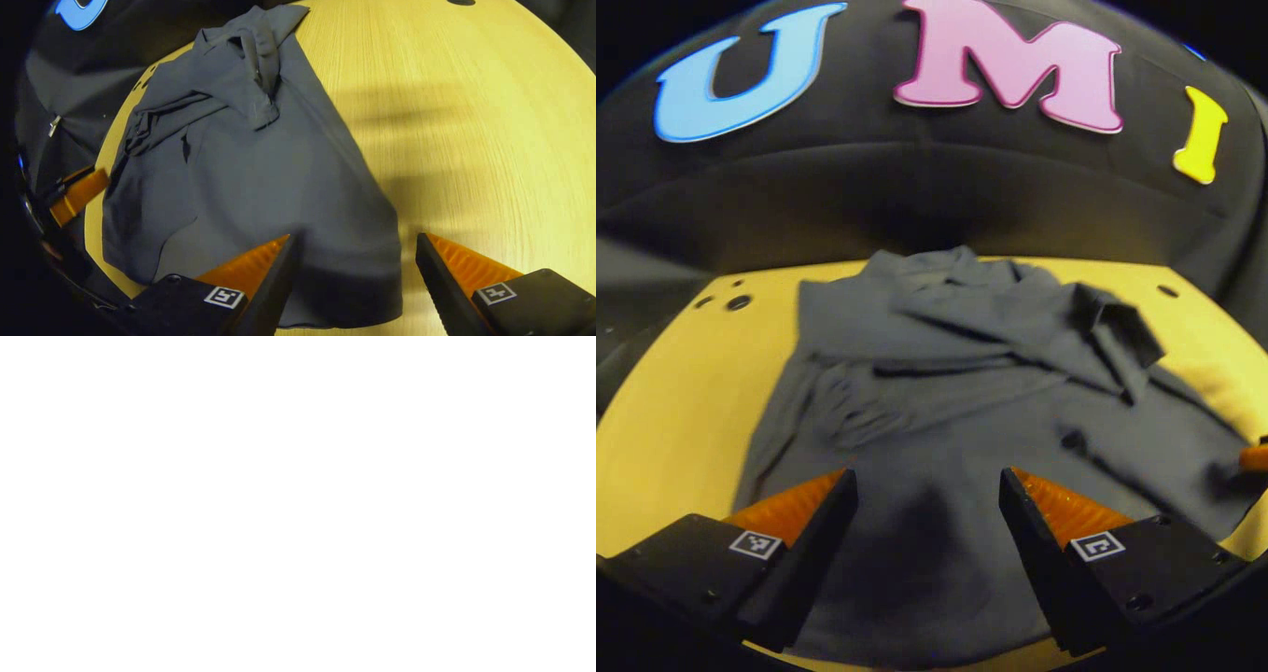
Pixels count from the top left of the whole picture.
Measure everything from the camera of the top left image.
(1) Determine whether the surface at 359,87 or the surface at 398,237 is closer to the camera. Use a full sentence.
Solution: When the surface at 359,87 and the surface at 398,237 are compared by distance to the camera, the closer is the surface at 398,237.
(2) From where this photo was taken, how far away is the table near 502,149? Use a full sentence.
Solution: The table near 502,149 appears at a camera distance of 13.7 cm.
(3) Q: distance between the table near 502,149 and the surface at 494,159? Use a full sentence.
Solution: The table near 502,149 and the surface at 494,159 sit about 1.4 cm from each other.
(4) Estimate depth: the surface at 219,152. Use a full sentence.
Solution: The distance between the lens and the surface at 219,152 is 26.5 cm.
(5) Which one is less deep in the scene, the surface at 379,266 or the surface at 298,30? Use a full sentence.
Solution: Out of the surface at 379,266 and the surface at 298,30, closest to the camera is the surface at 379,266.
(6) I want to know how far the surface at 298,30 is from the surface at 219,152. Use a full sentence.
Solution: The distance from the surface at 298,30 to the surface at 219,152 is 28.5 cm.
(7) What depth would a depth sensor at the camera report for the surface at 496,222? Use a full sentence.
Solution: From where the picture was taken, the surface at 496,222 is about 12.2 cm away.
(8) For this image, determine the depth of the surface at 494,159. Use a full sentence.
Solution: From the lens, the surface at 494,159 is about 13.9 cm away.
